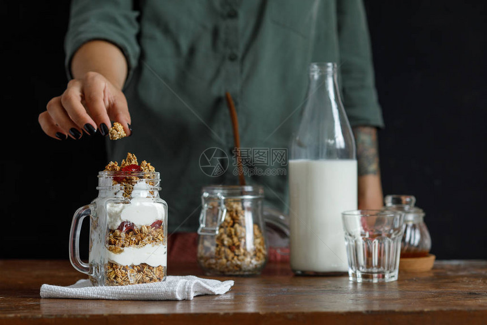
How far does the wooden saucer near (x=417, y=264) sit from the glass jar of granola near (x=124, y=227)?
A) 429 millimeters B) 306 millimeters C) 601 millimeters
A
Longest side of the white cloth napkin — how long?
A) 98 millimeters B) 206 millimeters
B
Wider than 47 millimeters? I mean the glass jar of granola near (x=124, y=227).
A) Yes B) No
A
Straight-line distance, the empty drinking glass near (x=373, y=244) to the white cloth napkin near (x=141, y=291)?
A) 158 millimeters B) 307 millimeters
B
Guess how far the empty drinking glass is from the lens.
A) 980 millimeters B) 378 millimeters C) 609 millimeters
A
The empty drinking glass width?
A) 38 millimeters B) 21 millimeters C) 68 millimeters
C
